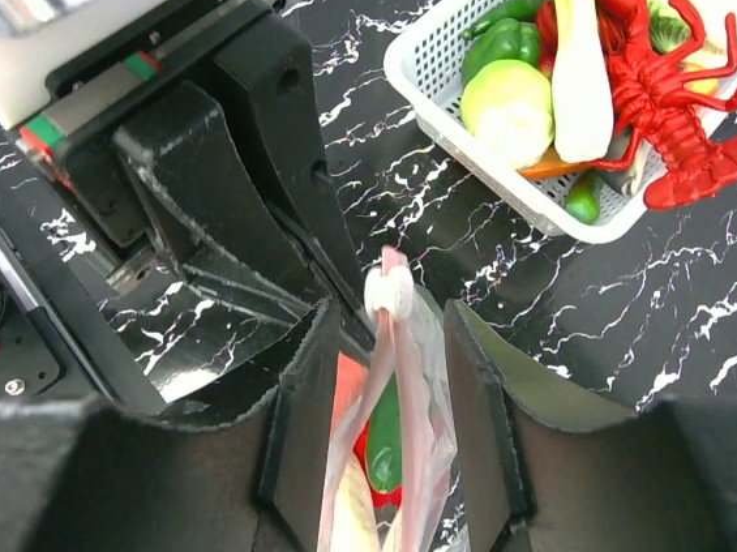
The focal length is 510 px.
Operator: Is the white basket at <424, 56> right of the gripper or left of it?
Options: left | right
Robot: right
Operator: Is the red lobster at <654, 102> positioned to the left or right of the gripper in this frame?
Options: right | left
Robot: right
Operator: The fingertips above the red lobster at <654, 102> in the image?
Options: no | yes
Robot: no
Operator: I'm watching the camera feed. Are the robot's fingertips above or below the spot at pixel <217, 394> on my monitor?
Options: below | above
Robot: above
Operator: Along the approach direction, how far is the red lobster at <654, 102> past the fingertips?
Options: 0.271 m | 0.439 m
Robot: 0.271 m
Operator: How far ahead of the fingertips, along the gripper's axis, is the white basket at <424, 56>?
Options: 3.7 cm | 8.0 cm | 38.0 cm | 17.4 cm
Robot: 38.0 cm
